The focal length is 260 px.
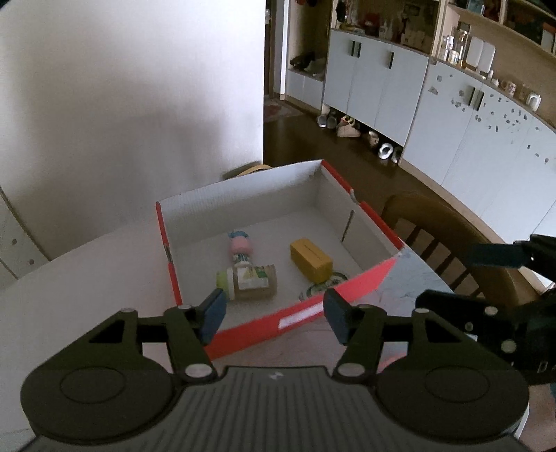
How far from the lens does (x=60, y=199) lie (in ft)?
2.739

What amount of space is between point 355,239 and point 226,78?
951 mm

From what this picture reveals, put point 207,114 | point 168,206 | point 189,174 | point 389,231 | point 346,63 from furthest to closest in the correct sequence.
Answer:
point 346,63
point 189,174
point 207,114
point 168,206
point 389,231

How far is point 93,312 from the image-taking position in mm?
332

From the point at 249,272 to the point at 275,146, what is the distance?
1905 mm

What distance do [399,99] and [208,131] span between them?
1488 mm

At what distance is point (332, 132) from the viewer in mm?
2316

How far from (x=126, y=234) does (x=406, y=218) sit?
0.598 meters

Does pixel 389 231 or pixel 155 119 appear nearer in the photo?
pixel 389 231

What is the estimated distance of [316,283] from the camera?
1.243 feet

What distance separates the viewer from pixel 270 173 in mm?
403

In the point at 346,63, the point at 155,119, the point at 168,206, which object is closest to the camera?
the point at 168,206

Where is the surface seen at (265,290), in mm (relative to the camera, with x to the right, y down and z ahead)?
(-13, 80, 347)

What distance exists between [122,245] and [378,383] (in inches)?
19.08

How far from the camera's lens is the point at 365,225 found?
14.42 inches

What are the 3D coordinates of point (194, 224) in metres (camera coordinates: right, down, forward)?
(-0.129, -0.011, 0.403)

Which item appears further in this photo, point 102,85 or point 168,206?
point 102,85

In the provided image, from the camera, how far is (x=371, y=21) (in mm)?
1658

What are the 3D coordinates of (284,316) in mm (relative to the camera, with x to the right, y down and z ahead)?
(10, 91, 268)

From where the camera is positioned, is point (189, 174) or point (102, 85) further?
point (189, 174)

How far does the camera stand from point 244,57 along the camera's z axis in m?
0.947

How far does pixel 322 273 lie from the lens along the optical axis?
36.7 cm

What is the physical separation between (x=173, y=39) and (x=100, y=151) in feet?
1.737
